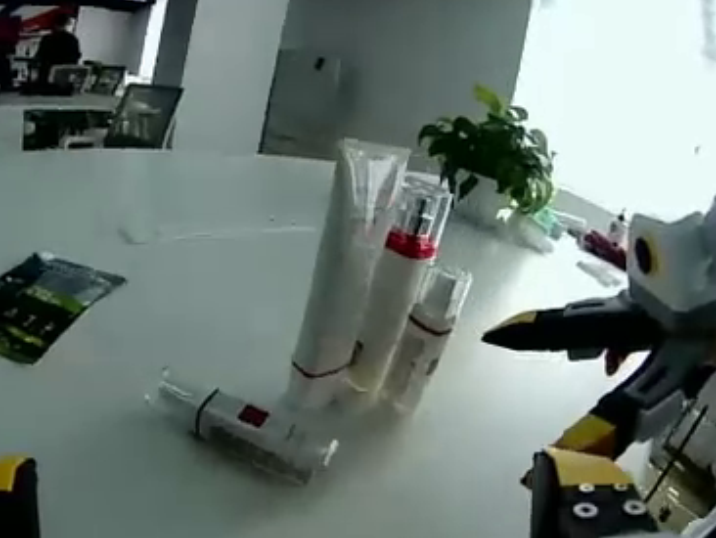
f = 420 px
**Question:** How far away from the viewer does the spot at (388, 474) sit (mm)?
**Answer:** 248

**Question:** hey which is further back, the spot at (83, 130) or the spot at (59, 265)
**Answer:** spot at (83, 130)

**Question:** I'd like the distance from the camera to the spot at (298, 73). Measure in mm.
**Answer:** 3271

**Question:** What distance is the spot at (454, 478) from the camera at (mm)?
**Answer:** 257

**Question:** Depth estimate for the spot at (595, 61), please. Measure in mm.
**Answer:** 1996

